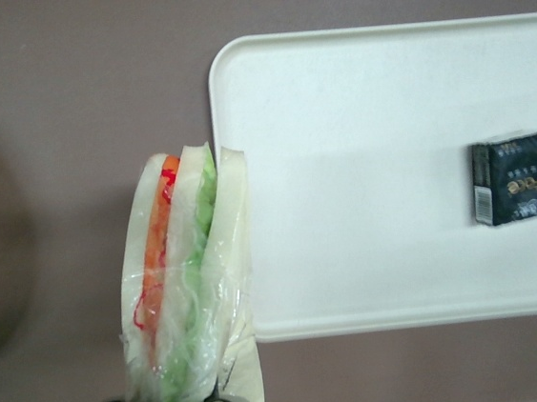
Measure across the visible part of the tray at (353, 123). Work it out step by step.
Physical span ≈ 27.4 cm
Opposite edges: (371, 27), (394, 327)
Span in pixels = sqrt((394 - 371)^2 + (327 - 27)^2) = 301 px
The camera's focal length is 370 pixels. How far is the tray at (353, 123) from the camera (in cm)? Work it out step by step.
Depth = focal length * physical span / span in pixels = 370 * 27.4 / 301 = 33.7 cm
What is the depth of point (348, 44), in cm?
30.0
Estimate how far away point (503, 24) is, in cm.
30.2
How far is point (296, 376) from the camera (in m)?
0.38
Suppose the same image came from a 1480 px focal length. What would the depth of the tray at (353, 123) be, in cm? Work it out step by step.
Depth = focal length * physical span / span in pixels = 1480 * 27.4 / 301 = 134.7 cm
